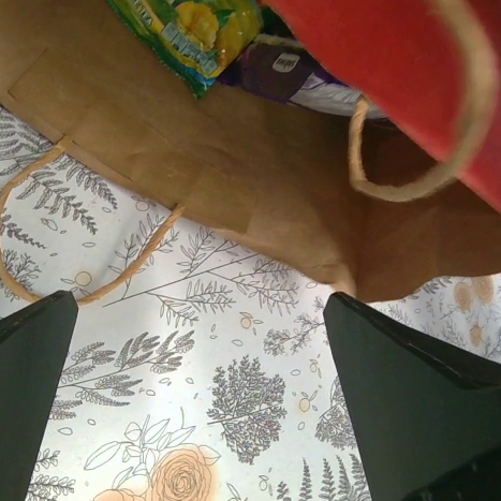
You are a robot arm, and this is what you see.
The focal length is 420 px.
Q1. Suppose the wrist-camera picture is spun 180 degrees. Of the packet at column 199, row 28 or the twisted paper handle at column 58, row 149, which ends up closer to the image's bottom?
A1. the packet

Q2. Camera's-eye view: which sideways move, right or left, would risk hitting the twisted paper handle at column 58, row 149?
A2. left

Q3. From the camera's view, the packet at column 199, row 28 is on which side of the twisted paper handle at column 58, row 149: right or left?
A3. right

